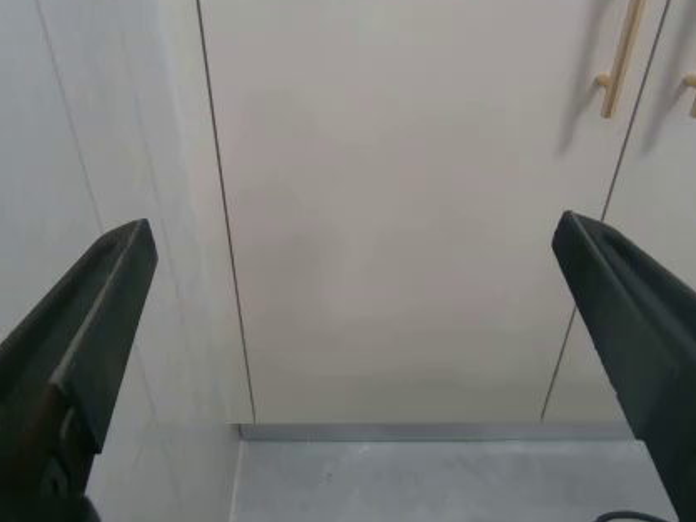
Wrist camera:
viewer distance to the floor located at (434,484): 798 millimetres
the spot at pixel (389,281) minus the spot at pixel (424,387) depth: -111 millimetres
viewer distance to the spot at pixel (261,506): 751 millimetres
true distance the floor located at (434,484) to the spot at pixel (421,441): 66 millimetres
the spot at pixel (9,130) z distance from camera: 232 millimetres
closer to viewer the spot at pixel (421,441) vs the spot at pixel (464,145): the spot at pixel (464,145)
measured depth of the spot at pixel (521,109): 503 millimetres
